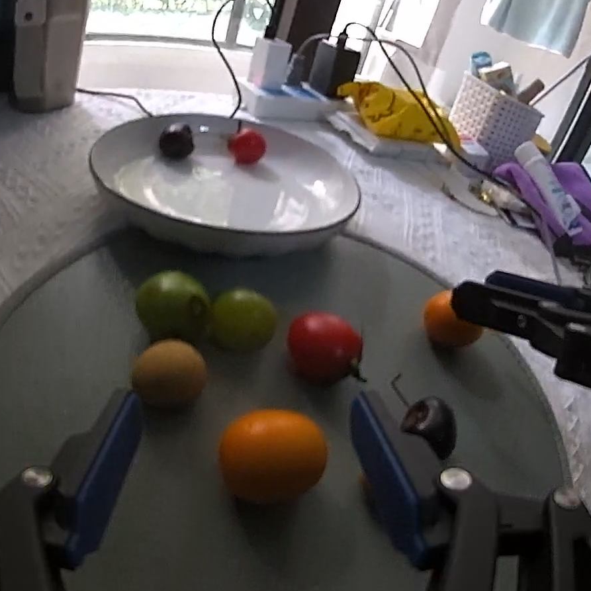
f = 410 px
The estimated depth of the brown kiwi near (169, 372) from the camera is 14.1 cm.
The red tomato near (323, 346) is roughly 3.2 cm across.
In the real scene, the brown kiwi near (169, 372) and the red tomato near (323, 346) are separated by 6.3 cm, point to point.
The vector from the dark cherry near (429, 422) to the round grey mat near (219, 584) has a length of 10.2 cm.
